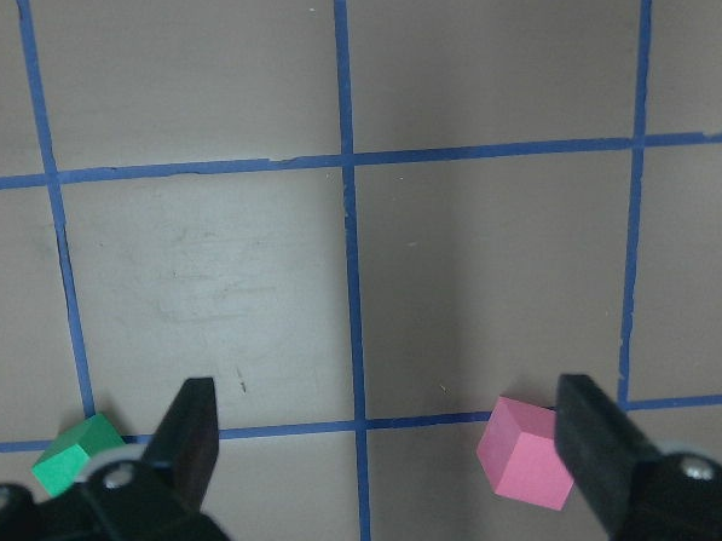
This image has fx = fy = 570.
Are the gripper fingertips closer than 200mm to the green cube seen at [91, 437]?
A: Yes
B: No
B
Are the gripper fingertips closer than 880mm to the pink cube seen at [524, 468]?
A: Yes
B: No
A
